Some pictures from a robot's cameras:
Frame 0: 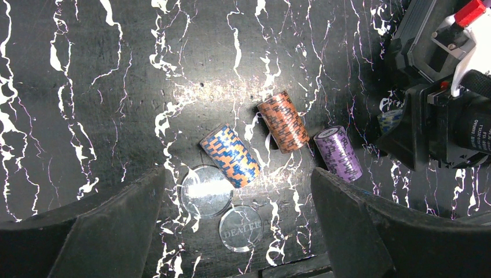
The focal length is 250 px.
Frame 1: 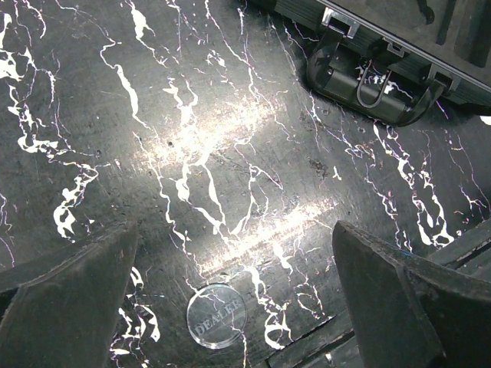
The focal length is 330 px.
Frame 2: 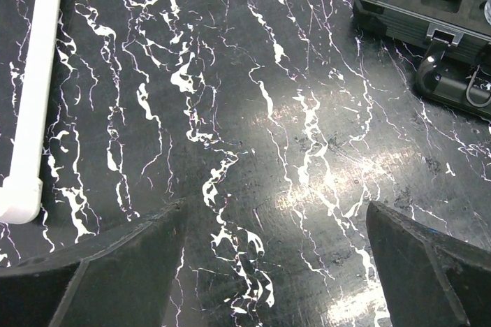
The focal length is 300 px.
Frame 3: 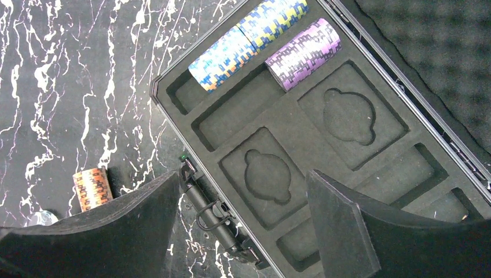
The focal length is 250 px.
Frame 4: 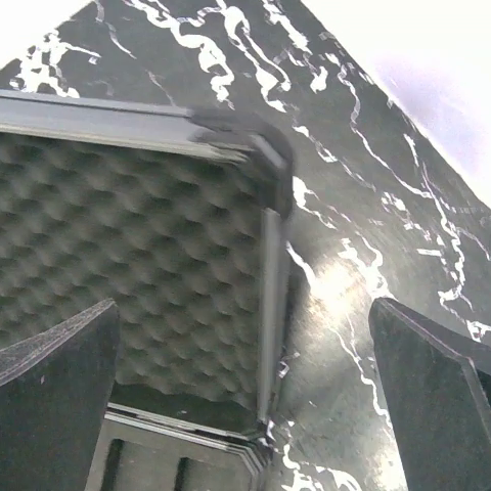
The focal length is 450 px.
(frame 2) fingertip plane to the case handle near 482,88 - 21.8 centimeters
